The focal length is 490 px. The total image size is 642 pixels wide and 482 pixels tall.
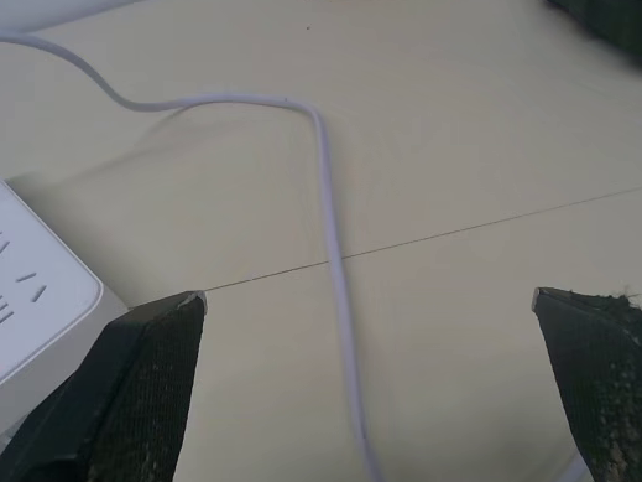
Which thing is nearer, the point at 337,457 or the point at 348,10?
the point at 337,457

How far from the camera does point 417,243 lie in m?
0.197

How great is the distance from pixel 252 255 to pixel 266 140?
85 millimetres

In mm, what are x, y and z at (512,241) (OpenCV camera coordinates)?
(74, 0, 187)

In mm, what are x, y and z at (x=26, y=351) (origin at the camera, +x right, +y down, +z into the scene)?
(-99, 37, 163)

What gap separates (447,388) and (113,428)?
11.3 cm

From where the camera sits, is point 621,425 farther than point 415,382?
No

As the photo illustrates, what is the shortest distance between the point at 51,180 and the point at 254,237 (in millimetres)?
155

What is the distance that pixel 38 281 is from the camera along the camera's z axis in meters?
0.186

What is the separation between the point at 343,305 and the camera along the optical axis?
0.596ft

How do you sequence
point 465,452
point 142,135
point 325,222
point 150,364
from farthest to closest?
point 142,135
point 325,222
point 465,452
point 150,364

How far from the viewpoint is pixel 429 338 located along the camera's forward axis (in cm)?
16.5

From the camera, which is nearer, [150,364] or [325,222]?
[150,364]

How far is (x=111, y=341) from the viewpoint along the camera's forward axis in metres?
0.072

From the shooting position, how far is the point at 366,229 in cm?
20.9

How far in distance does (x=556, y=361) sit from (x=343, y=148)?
0.179 meters

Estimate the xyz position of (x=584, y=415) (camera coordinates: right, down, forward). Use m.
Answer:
(0.045, 0.030, 0.081)

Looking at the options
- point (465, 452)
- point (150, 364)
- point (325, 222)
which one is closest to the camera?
point (150, 364)

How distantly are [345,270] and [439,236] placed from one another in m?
0.041

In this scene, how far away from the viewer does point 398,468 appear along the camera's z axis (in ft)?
0.448

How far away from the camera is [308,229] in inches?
8.52

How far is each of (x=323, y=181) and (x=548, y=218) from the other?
0.330 feet

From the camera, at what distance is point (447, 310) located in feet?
0.563
